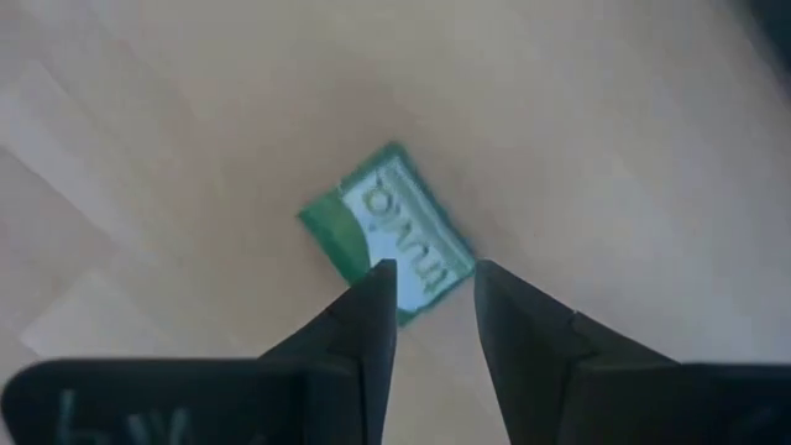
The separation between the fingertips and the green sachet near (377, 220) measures 33 millimetres.
